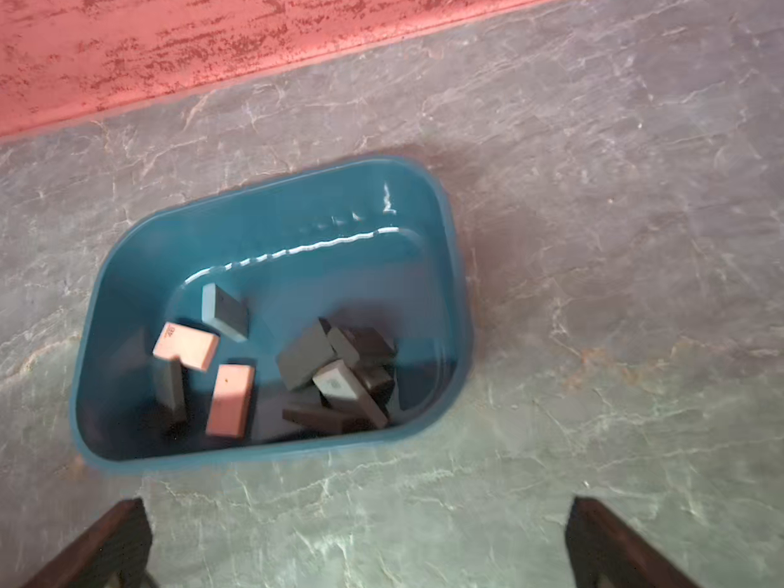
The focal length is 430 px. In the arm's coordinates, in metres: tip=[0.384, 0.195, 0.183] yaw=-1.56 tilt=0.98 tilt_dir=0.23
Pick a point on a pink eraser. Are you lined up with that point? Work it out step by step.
Pink eraser: pixel (230, 399)
Spot straight below the gripper: (449, 527)
Error right in the image ≈ -0.138 m
Error up in the image ≈ 0.070 m
Image right, in the arm's axes = (cos(yaw), sin(yaw)) = (cos(-1.56), sin(-1.56)) = (0.011, -1.000)
Image up, in the arm's axes = (-sin(yaw), cos(yaw)) = (1.000, 0.011)
Move = error right × image right + error up × image up = -0.138 × (0.011, -1.000) + 0.070 × (1.000, 0.011) = (0.068, 0.139) m
New position = tip + move = (0.384, 0.195) + (0.068, 0.139) = (0.452, 0.334) m
Distance to move = √(0.068² + 0.139²) = 0.155 m
Lined up (within 0.02 m)? 0.155 ≥ 0.02, so no
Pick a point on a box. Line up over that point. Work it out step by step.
Box: pixel (294, 215)
Spot straight below the gripper: (449, 527)
Error right in the image ≈ -0.089 m
Error up in the image ≈ 0.186 m
Image right, in the arm's axes = (cos(yaw), sin(yaw)) = (cos(-1.56), sin(-1.56)) = (0.011, -1.000)
Image up, in the arm's axes = (-sin(yaw), cos(yaw)) = (1.000, 0.011)
Move = error right × image right + error up × image up = -0.089 × (0.011, -1.000) + 0.186 × (1.000, 0.011) = (0.185, 0.091) m
New position = tip + move = (0.384, 0.195) + (0.185, 0.091) = (0.569, 0.286) m
Distance to move = √(0.185² + 0.091²) = 0.206 m
Lined up before moving (within 0.02 m)? 0.206 ≥ 0.02, so no
